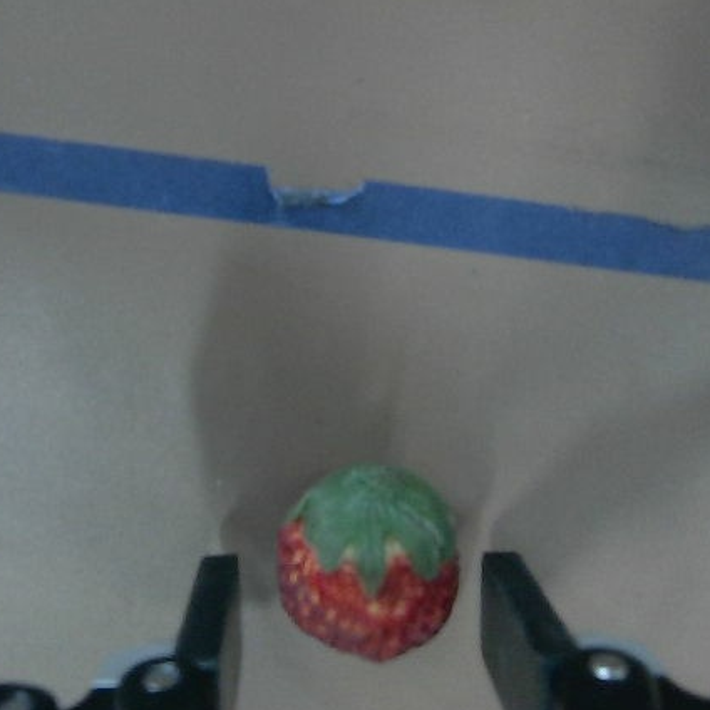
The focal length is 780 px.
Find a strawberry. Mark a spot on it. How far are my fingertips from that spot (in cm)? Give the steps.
Where the fingertips would meet: pixel (359, 598), depth ≈ 16.0 cm
Strawberry: pixel (367, 558), depth ≈ 13.4 cm
Forward = object depth - fingertip depth = 13.4 - 16.0 = -2.6 cm
Right of the fingertips ≈ -0.1 cm
Down from the fingertips ≈ -1.6 cm
Total distance = sqrt(forward^2 + right^2 + down^2) = sqrt((-2.6)^2 + (-0.1)^2 + (-1.6)^2) = 3.1 cm
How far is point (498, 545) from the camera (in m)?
0.153
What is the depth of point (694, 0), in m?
0.121
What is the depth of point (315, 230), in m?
0.132
